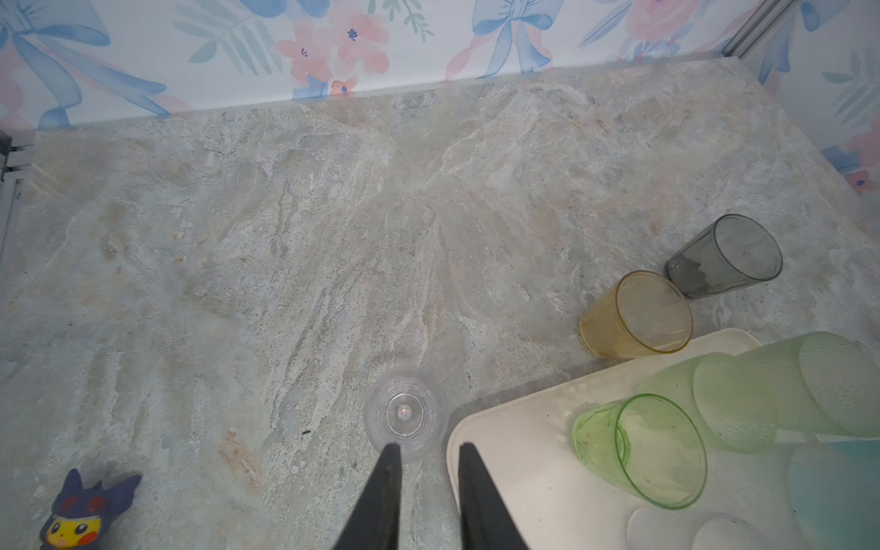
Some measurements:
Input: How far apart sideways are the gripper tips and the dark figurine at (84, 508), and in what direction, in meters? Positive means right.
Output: -0.255
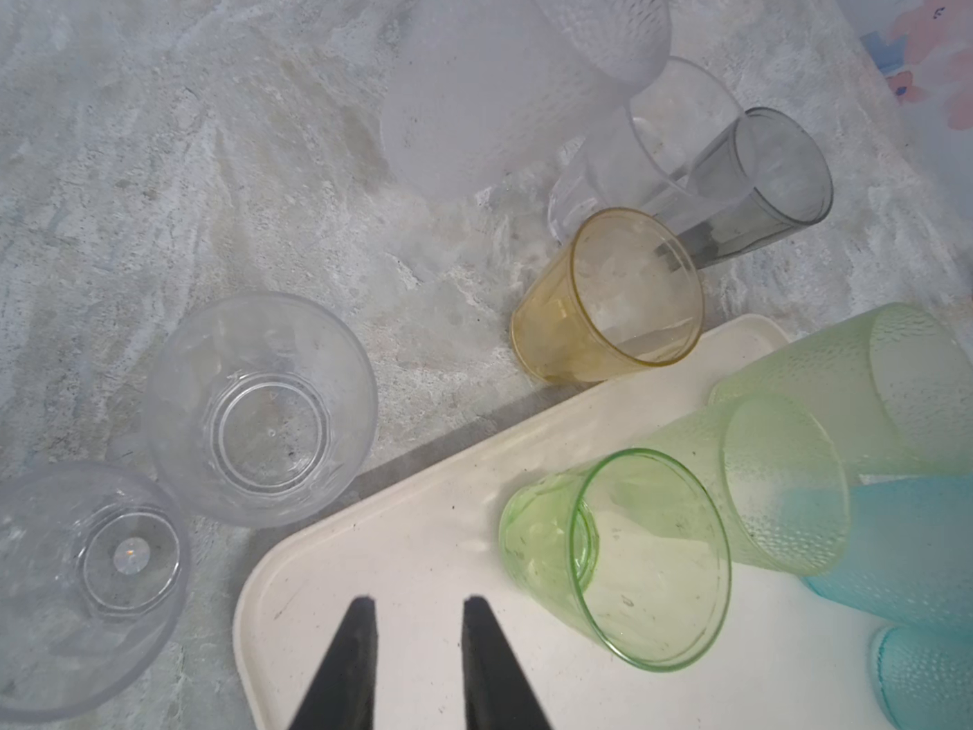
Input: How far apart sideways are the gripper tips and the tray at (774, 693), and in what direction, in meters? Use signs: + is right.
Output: 0.201
